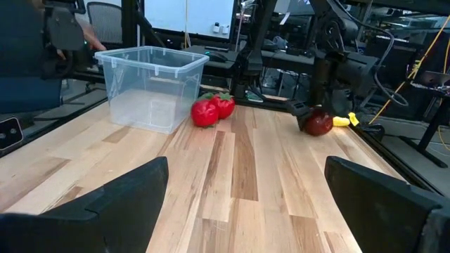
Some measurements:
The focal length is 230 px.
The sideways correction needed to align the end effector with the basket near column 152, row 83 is 16.2 centimeters to the left.
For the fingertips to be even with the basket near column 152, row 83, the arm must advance 34.9 centimeters.
